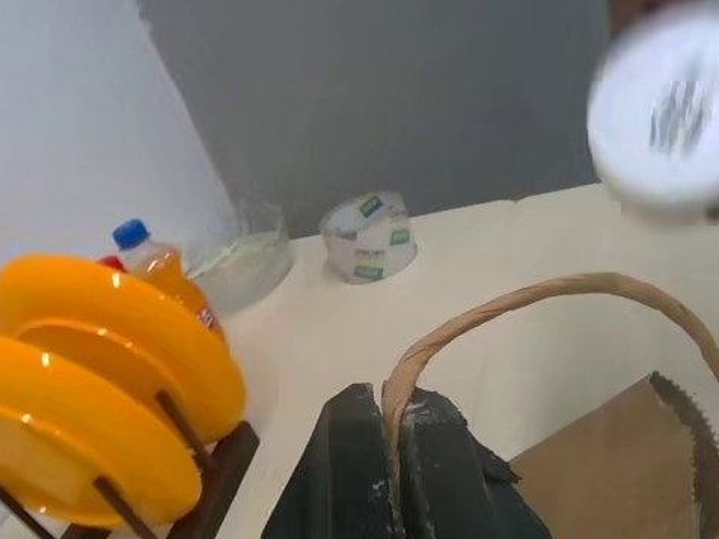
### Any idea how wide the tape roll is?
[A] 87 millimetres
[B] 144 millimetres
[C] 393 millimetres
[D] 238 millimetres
[A]

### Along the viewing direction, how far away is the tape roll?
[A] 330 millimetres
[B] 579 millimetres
[B]

